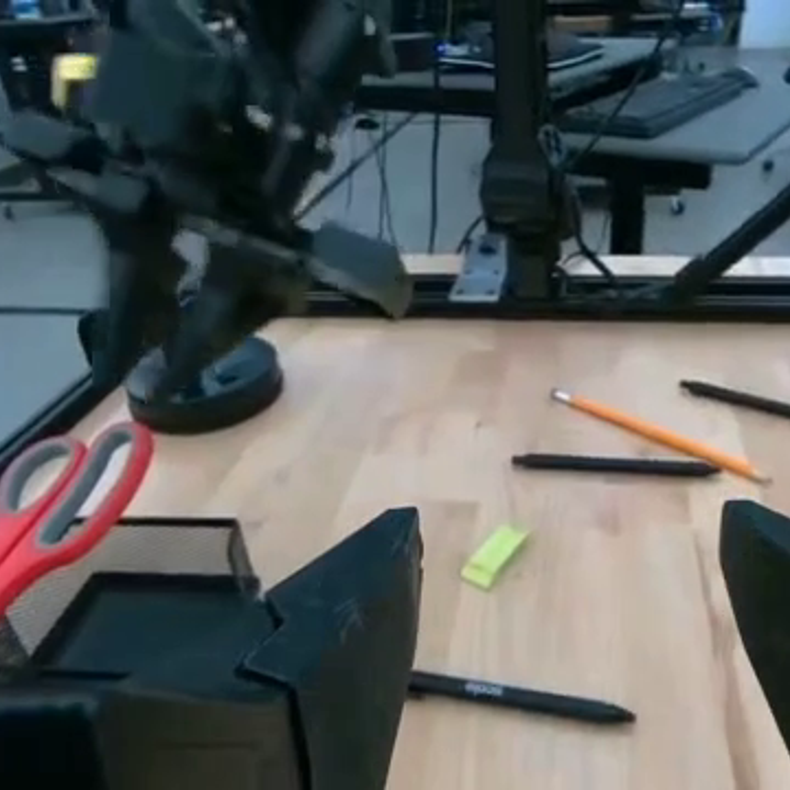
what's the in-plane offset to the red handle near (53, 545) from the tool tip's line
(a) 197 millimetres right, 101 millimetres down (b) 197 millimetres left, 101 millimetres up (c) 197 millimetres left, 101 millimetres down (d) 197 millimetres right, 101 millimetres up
(c)
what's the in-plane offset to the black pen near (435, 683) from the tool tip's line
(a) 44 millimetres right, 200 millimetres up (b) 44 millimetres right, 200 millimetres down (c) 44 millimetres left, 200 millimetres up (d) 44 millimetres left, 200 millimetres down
(d)
